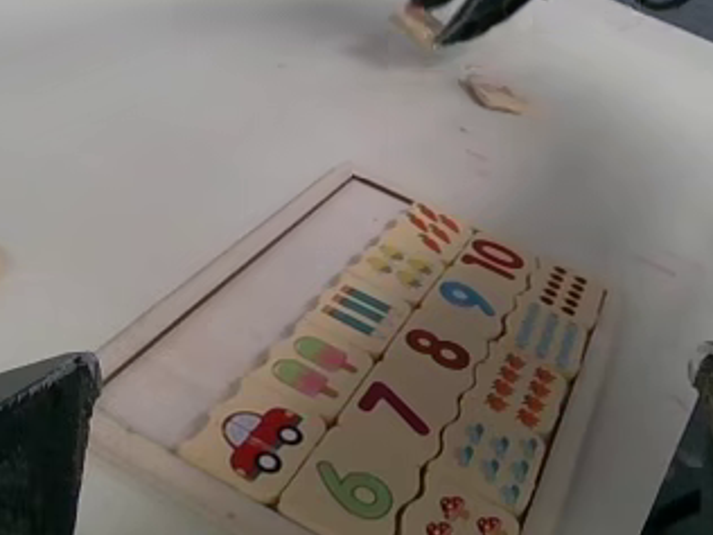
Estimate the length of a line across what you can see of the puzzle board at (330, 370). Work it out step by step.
True size ~ 12.8 cm
Edges: (175, 293), (567, 489)
Size in pixels = sqrt((567 - 175)**2 + (489 - 293)**2) = 438 px
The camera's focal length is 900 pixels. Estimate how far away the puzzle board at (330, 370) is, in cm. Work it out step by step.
Distance = focal length * true size / size in pixels = 900 * 12.8 / 438 = 26.3 cm
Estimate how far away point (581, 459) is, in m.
0.263
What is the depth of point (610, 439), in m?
0.277
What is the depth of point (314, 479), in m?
0.223
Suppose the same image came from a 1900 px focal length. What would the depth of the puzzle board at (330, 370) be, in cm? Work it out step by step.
Distance = focal length * true size / size in pixels = 1900 * 12.8 / 438 = 55.5 cm
